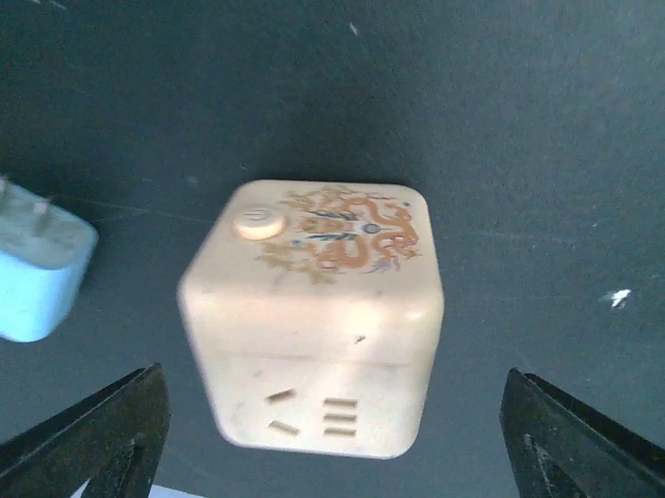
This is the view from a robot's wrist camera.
What's the length of the vector from the surface at (76,327) to the surface at (410,229)? (Unit: centimetres) Roughly is fine. Answer in JSON.
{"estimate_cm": 16}
What's the length of the vector from the surface at (509,352) to the surface at (170,39)? (Unit: centimetres) Roughly is fine. Answer in JSON.
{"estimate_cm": 16}
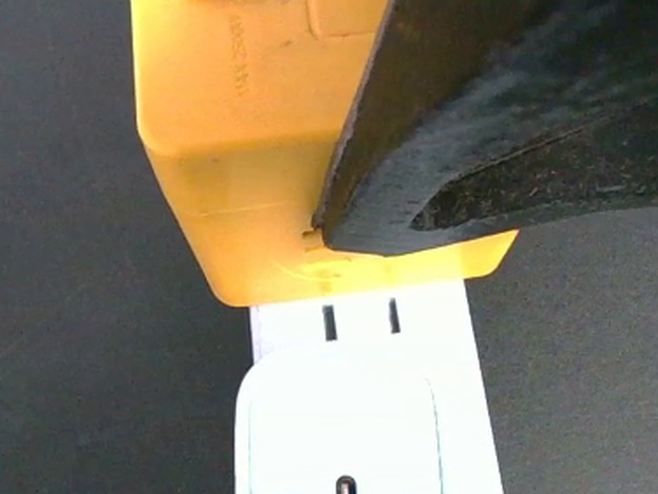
What's the length of the vector from the surface at (137,242) to the surface at (67,393)? (Unit: centimetres) Roughly is fine. Answer in JSON.
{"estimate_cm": 4}
What's the length of the vector from the surface at (431,396) to the surface at (56,486)? (Unit: centimetres) Roughly is fine. Answer in JSON.
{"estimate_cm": 11}
